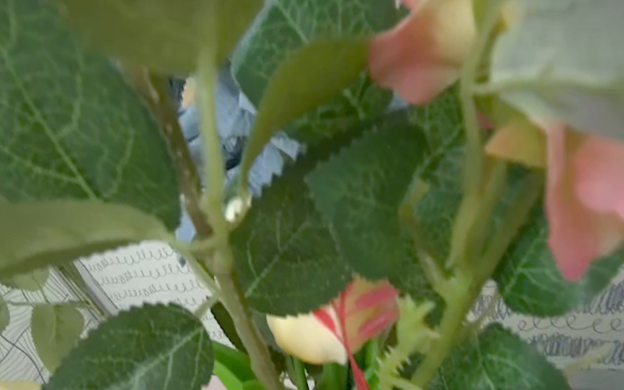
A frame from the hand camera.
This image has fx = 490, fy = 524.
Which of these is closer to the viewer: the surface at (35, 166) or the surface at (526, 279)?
The surface at (35, 166).

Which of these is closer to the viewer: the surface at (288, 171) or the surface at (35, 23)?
The surface at (35, 23).

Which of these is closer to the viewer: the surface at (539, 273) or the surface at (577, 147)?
The surface at (577, 147).

